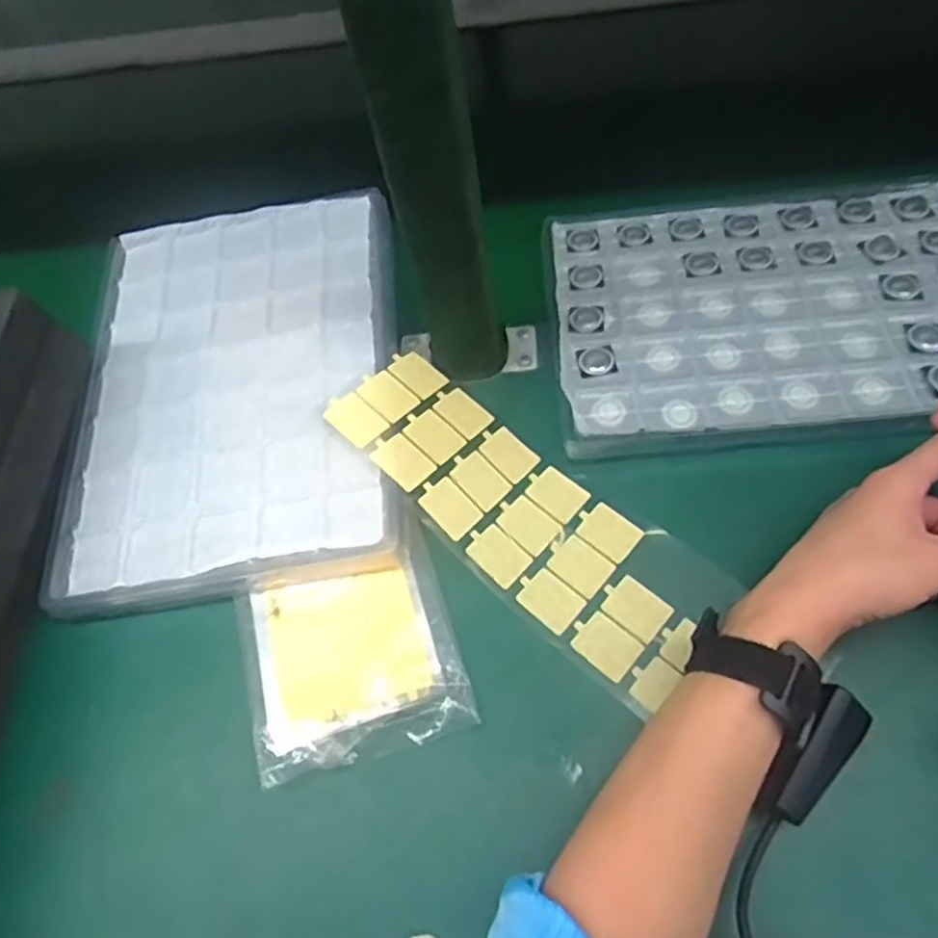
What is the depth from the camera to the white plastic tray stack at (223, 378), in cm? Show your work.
Opposite edges: (217, 215), (215, 597)
Real size parallel to the image plane ≈ 27.3 cm
Apparent size = √((217 - 215)² + (597 - 215)²) = 382 px
Focal length ≈ 700 px
Depth = focal length × real size / apparent size = 700 × 27.3 / 382 = 50.0 cm
